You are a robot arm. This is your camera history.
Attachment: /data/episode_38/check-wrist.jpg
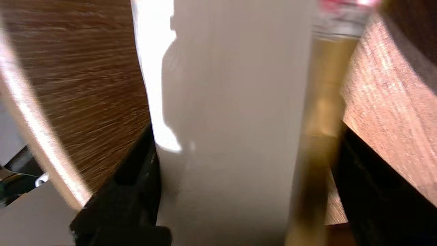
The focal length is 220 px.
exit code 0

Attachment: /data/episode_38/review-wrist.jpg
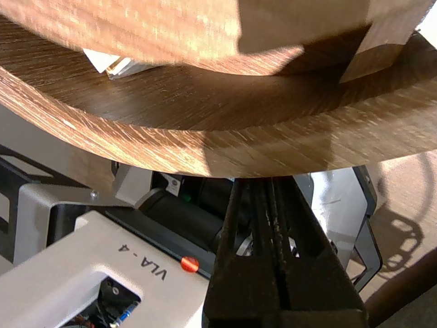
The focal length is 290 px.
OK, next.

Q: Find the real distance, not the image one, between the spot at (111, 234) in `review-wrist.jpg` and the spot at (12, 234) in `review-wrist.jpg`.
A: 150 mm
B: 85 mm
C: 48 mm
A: A: 150 mm
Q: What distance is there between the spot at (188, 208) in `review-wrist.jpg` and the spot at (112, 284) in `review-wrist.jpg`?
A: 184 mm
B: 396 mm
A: A: 184 mm
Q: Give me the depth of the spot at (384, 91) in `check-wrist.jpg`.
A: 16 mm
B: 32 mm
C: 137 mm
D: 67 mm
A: C: 137 mm
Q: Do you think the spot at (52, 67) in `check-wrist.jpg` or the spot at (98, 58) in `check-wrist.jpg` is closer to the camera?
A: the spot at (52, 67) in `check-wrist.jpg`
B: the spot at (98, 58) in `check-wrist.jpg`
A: A: the spot at (52, 67) in `check-wrist.jpg`
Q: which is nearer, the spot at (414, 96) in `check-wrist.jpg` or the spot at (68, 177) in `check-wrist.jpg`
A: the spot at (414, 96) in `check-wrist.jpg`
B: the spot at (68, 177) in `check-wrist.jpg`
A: B: the spot at (68, 177) in `check-wrist.jpg`
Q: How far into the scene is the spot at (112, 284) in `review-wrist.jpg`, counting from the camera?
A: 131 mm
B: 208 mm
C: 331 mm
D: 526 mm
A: C: 331 mm
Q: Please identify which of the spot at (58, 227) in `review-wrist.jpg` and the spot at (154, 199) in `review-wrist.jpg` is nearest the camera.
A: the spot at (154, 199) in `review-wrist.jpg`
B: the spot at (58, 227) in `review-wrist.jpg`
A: B: the spot at (58, 227) in `review-wrist.jpg`
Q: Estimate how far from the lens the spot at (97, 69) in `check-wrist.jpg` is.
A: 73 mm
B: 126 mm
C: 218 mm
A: B: 126 mm
